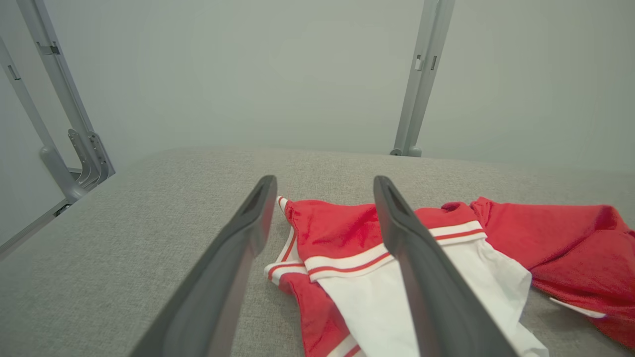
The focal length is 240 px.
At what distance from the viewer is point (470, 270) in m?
0.188

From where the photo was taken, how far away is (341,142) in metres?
0.736

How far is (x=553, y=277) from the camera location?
0.188 meters

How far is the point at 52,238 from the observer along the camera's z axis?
247 mm

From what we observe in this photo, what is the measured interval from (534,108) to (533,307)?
2.263ft

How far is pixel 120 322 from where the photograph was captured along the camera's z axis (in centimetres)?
17.7

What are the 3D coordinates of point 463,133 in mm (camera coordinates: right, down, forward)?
(430, -112, 708)

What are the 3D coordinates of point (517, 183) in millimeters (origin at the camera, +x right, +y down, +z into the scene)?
(299, 18, 356)

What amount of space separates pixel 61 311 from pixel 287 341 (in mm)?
184

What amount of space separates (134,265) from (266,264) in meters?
0.123

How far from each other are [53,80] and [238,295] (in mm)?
998

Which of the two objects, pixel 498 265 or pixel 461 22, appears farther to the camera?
pixel 461 22

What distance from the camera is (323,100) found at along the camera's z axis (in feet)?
2.206

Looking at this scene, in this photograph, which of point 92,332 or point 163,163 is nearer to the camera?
point 92,332

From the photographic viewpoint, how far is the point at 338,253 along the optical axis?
0.205 meters

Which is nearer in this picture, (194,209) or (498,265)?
(498,265)

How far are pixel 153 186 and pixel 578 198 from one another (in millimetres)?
596

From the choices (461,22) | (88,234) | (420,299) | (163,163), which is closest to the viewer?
(420,299)

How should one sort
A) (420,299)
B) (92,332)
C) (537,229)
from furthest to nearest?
(537,229)
(92,332)
(420,299)

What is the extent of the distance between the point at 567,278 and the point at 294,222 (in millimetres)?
224

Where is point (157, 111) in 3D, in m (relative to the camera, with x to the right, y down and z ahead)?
(-0.479, -0.179, 0.714)

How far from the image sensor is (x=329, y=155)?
0.414m

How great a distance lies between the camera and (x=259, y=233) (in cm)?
8.3
